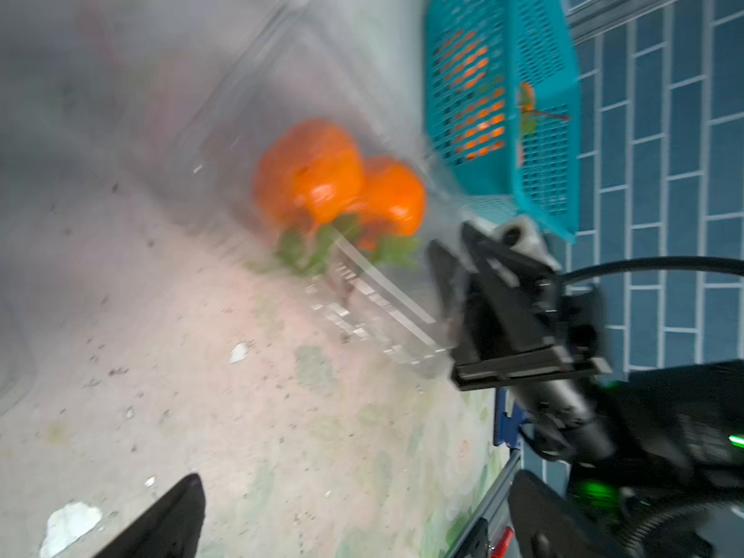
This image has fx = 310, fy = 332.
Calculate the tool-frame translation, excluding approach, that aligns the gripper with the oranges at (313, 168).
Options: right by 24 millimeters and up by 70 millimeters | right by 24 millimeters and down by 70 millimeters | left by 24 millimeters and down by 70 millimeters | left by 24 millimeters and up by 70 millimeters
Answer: left by 24 millimeters and up by 70 millimeters
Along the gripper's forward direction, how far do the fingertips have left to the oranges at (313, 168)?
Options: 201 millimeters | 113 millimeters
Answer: 113 millimeters
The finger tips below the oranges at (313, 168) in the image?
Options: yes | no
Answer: yes
